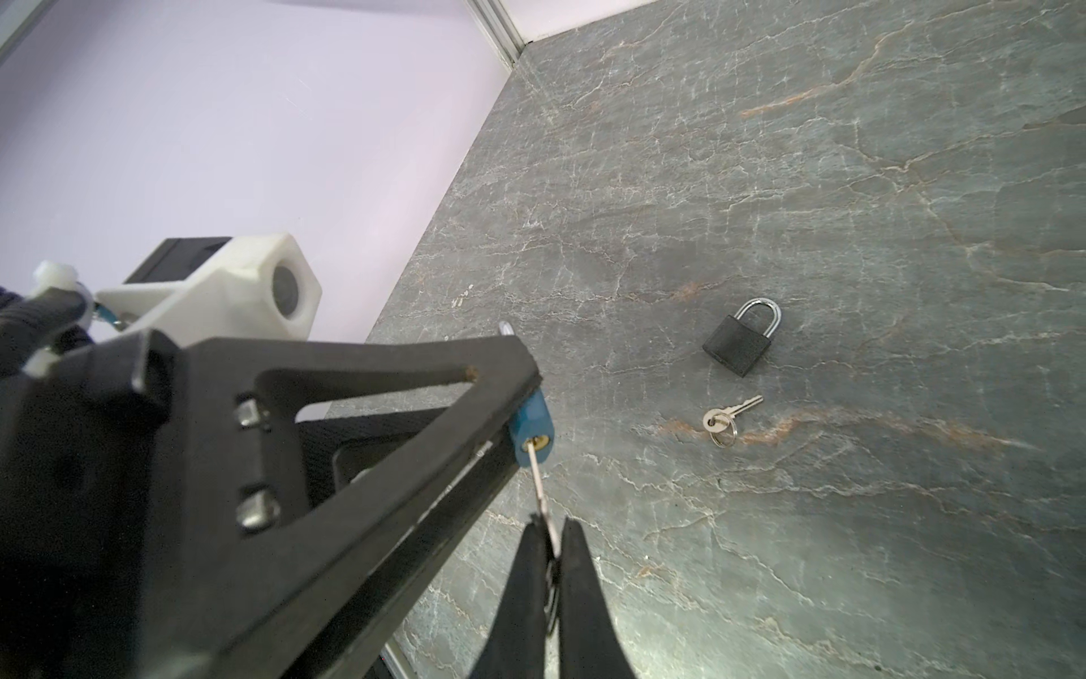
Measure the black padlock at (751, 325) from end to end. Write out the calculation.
True size ~ 5.7 cm
Opposite edges: (721, 363), (772, 300)
Size in pixels = sqrt((772 - 721)**2 + (363 - 300)**2) = 81 px
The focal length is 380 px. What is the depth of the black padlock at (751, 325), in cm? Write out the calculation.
Depth = focal length * true size / size in pixels = 380 * 5.7 / 81 = 26.7 cm
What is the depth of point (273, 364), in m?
0.088
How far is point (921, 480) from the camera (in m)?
0.191
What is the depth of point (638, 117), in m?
0.414
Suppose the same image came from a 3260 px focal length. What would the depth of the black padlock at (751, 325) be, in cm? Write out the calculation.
Depth = focal length * true size / size in pixels = 3260 * 5.7 / 81 = 229.4 cm
